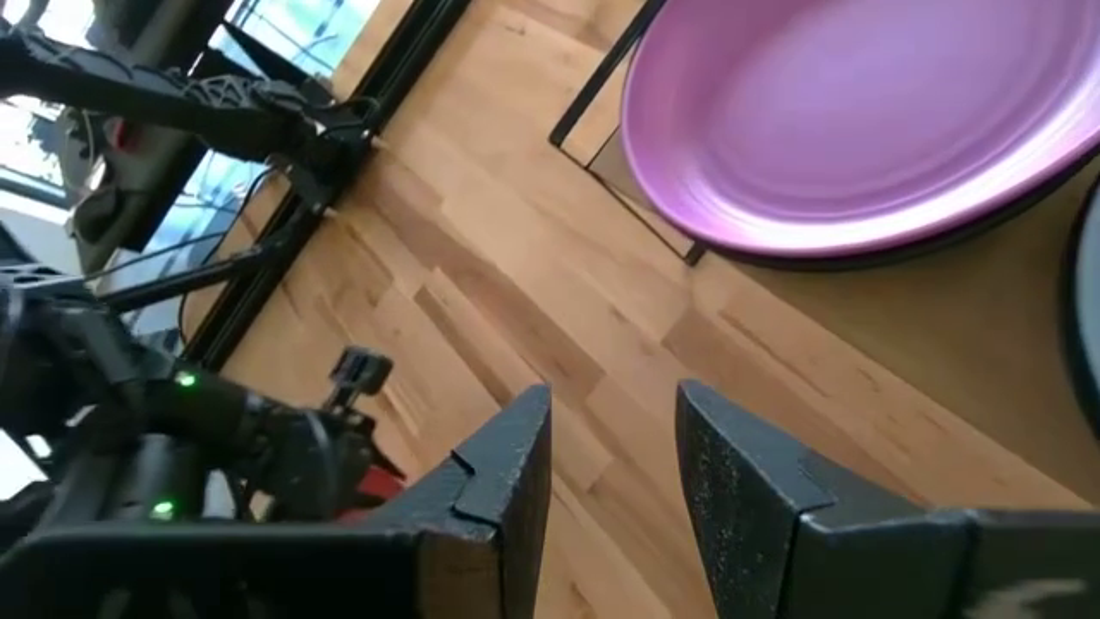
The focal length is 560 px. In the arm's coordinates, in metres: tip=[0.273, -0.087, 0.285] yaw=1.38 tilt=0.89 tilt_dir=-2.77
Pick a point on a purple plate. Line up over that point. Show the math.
Purple plate: pixel (843, 122)
Spot straight below the gripper: (840, 482)
Error right in the image ≈ 0.046 m
Error up in the image ≈ 0.127 m
Image right, in the arm's axes = (cos(yaw), sin(yaw)) = (cos(1.38), sin(1.38)) = (0.190, 0.982)
Image up, in the arm's axes = (-sin(yaw), cos(yaw)) = (-0.982, 0.190)
Move = error right * image right + error up * image up = 0.046 * (0.190, 0.982) + 0.127 * (-0.982, 0.190) = (-0.116, 0.069) m
Target = tip + move = (0.273, -0.087) + (-0.116, 0.069) = (0.157, -0.018) m
Length of the move = sqrt((-0.116)^2 + 0.069^2) = 0.135 m
Lined up to begin with (within 0.02 m)? 0.135 >= 0.02, so no
